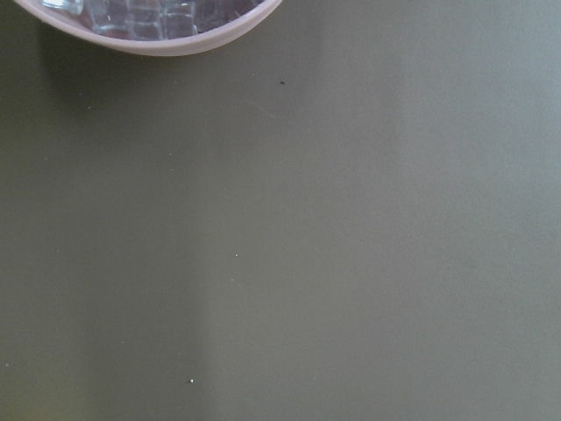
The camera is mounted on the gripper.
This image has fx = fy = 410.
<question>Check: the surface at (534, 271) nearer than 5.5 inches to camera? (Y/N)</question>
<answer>N</answer>
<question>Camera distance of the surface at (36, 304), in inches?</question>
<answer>12.0 inches</answer>
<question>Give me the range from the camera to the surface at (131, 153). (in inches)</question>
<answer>11.9 inches</answer>
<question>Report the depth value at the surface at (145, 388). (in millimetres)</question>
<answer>314 millimetres</answer>
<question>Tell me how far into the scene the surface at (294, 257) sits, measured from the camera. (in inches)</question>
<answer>12.4 inches</answer>
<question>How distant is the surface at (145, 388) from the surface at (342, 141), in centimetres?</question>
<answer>24.4 centimetres</answer>
